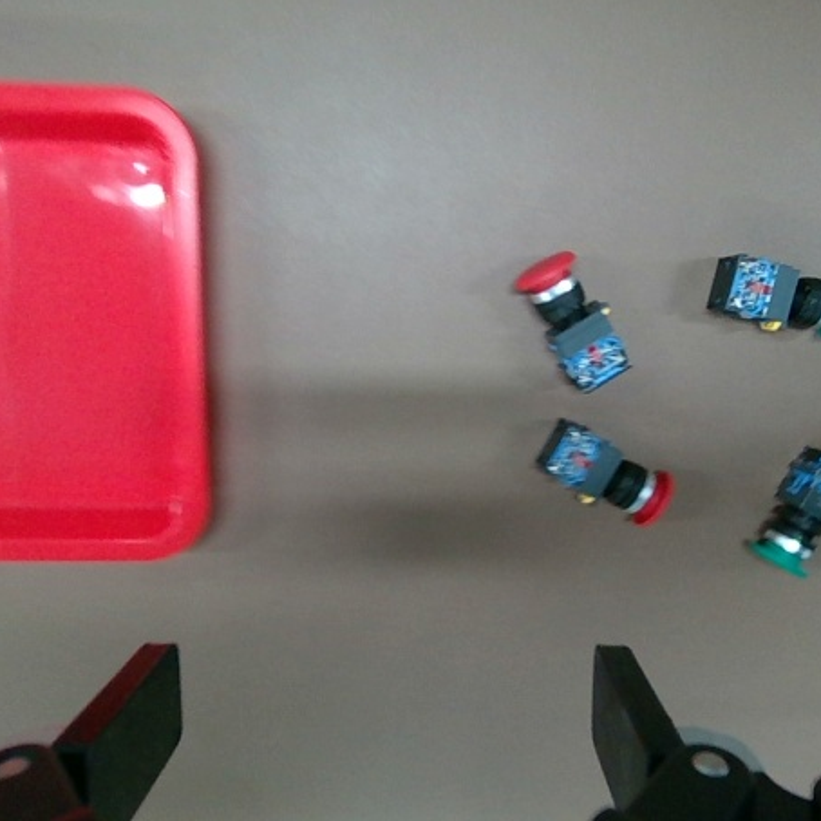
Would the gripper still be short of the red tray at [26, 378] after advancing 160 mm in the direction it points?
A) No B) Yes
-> B
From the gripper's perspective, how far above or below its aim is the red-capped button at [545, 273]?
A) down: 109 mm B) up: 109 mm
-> B
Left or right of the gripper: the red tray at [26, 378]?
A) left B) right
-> A
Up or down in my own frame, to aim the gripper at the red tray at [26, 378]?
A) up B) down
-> A
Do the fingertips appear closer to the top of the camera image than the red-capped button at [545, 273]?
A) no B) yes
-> A
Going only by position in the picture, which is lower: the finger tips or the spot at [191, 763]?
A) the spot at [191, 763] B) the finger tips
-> A
